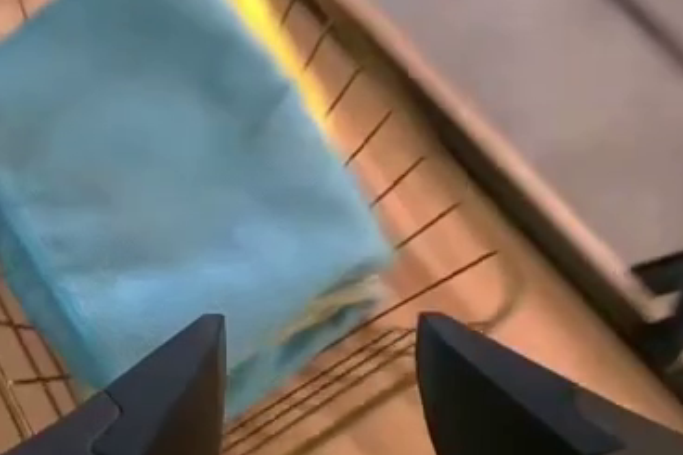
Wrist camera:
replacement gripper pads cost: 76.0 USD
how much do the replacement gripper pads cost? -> The replacement gripper pads cost 76.0 USD.
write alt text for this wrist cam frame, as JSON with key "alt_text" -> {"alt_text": "Gripper fingers above a blue folded cloth resting on a wire rack"}
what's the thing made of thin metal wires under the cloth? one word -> Rack
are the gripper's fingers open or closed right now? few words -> open, with a gap between
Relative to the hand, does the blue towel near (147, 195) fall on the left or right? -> Left.
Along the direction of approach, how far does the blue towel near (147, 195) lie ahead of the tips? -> 16.2 cm.
